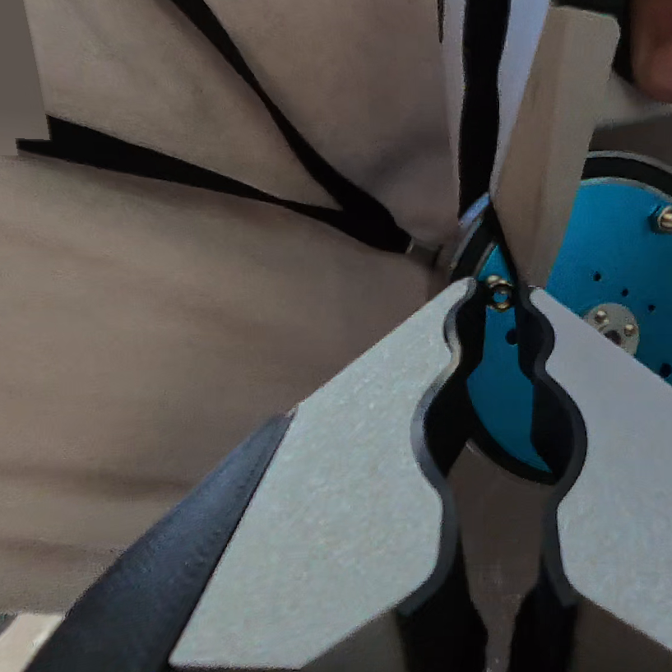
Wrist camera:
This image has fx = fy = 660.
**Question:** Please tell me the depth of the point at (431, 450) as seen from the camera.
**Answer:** 0.096 metres

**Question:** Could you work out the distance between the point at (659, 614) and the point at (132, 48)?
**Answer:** 0.275 metres

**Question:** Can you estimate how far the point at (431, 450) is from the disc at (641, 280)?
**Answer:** 0.100 metres

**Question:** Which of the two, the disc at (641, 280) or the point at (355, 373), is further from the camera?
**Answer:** the disc at (641, 280)

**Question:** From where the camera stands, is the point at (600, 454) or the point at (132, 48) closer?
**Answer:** the point at (600, 454)

